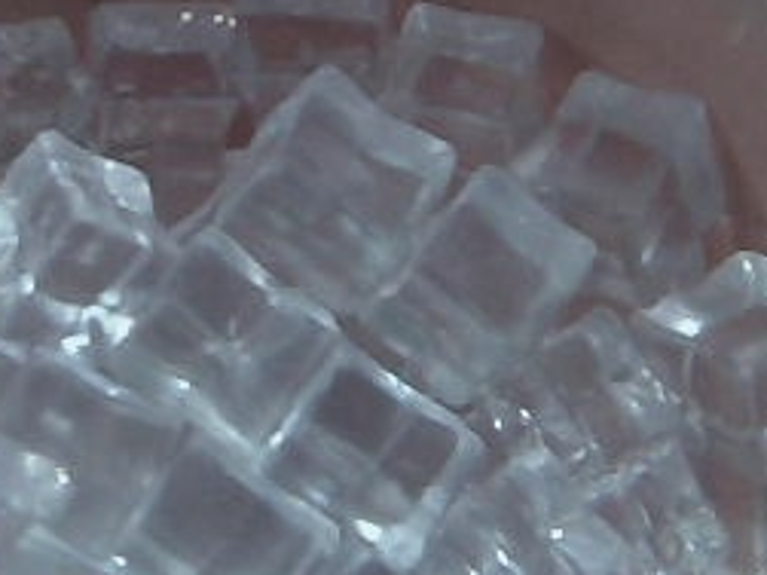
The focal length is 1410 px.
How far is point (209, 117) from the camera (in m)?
0.212
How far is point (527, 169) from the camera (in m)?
0.200
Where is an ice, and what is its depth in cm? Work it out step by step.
Pixel: (496, 267)
Endpoints: (406, 374), (543, 209)
Apparent span = sqrt((543 - 406)^2 + (374 - 209)^2) = 214 px
Real span ≈ 3.0 cm
Distance from the camera = focal length * real span / apparent span = 1410 * 3.0 / 214 = 19.8 cm
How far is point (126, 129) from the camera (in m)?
0.211
